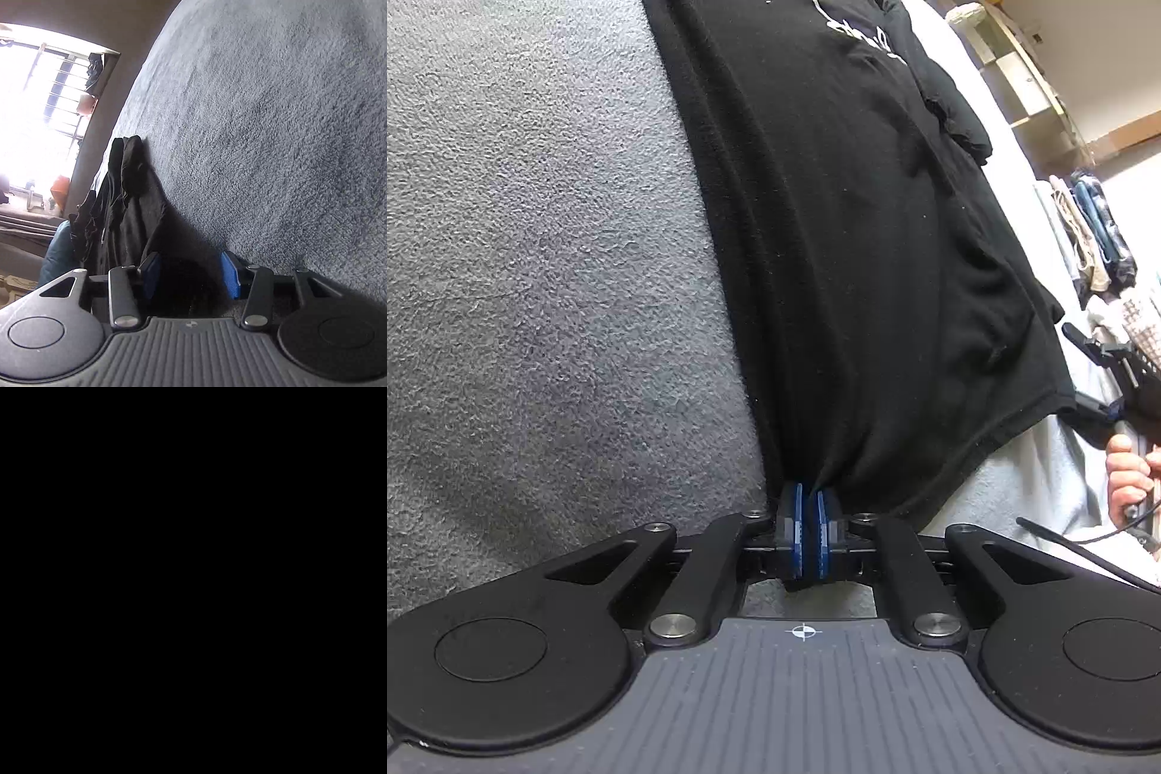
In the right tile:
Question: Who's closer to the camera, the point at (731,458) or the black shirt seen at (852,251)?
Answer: the point at (731,458)

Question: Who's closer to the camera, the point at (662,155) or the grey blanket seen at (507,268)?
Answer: the grey blanket seen at (507,268)

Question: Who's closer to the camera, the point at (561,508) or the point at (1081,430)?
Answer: the point at (561,508)

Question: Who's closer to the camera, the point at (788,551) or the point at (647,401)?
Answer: the point at (788,551)

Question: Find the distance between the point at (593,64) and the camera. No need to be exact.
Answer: 12 cm

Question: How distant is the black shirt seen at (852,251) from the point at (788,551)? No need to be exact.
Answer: 13 cm

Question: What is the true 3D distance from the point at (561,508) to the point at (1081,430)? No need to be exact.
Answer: 46 cm

